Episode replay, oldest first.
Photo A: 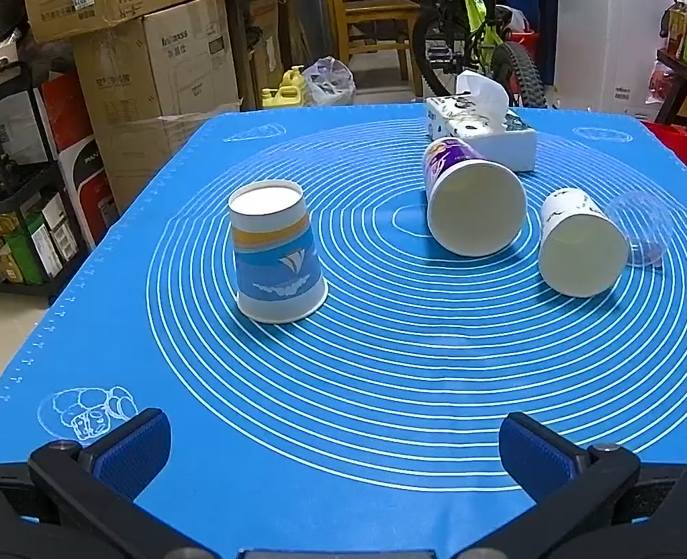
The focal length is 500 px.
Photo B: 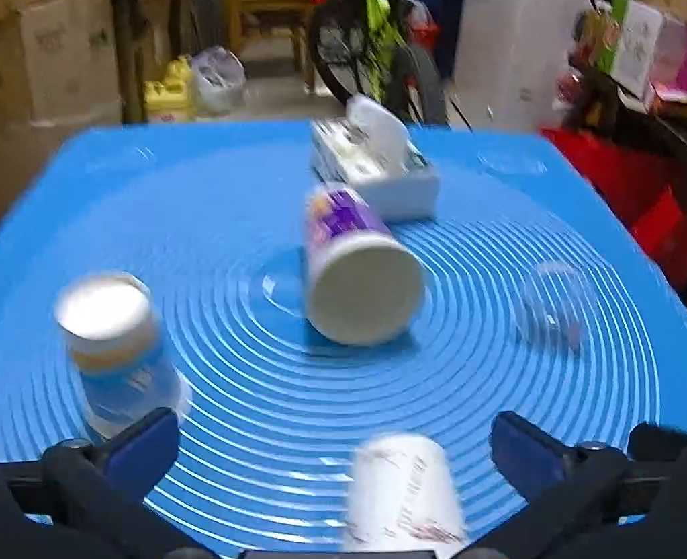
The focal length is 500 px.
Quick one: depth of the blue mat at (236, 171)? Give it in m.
0.540
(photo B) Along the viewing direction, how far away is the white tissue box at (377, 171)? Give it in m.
0.443
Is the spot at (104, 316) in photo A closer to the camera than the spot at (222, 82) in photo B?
yes
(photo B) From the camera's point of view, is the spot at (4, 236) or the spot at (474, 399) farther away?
spot at (4, 236)
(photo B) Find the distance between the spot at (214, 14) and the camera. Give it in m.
1.964
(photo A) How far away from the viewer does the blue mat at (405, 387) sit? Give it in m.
0.301
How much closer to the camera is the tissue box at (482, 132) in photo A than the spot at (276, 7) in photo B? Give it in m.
1.353
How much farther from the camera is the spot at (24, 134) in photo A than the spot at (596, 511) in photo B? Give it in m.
0.979
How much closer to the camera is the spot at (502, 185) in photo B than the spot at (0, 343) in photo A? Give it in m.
0.502
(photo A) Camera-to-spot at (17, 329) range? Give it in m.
1.090
